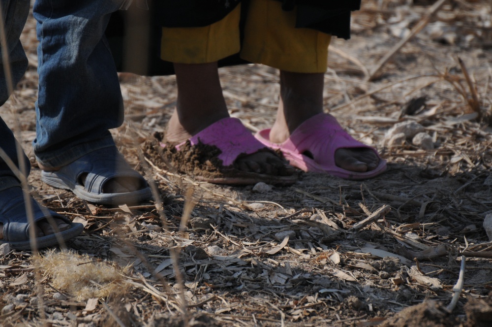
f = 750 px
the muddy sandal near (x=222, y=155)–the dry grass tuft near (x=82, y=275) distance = 33 cm
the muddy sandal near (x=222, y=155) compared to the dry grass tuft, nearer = the dry grass tuft
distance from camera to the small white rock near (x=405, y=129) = 133 cm
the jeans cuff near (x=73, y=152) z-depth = 107 cm
